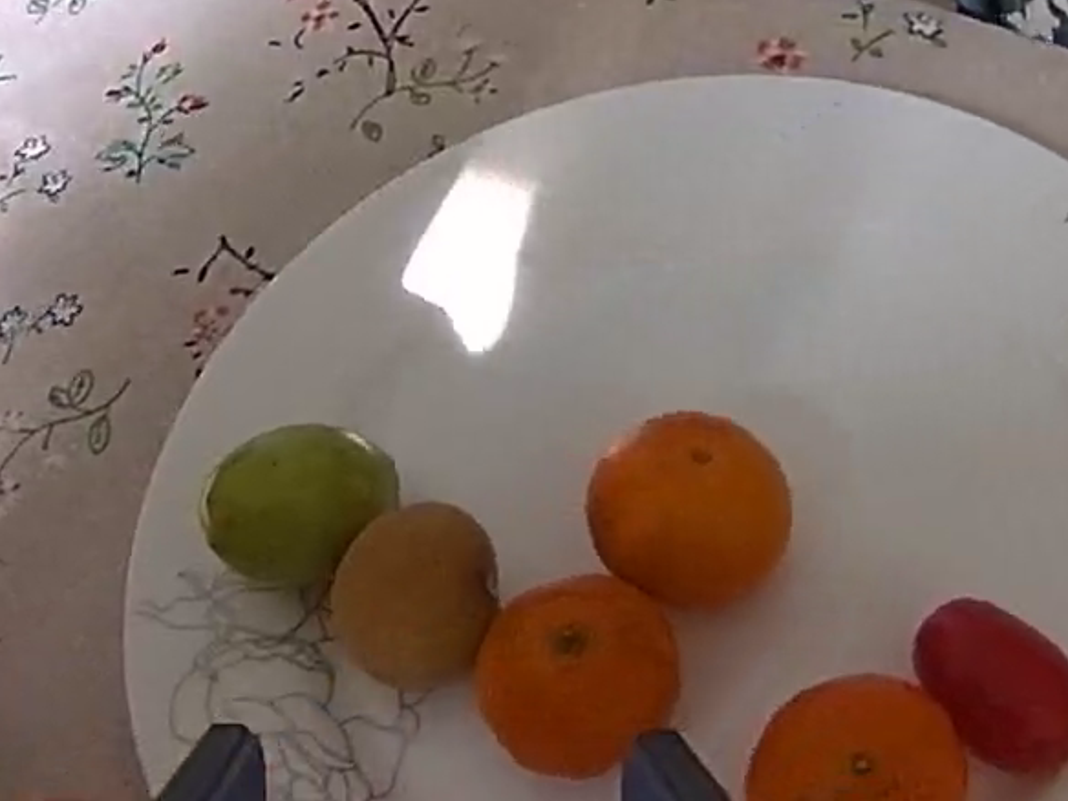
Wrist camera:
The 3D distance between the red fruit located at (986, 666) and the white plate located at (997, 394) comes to 6.2 centimetres.
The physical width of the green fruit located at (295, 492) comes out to 3.1 centimetres.
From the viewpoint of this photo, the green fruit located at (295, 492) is 22.5 centimetres away.
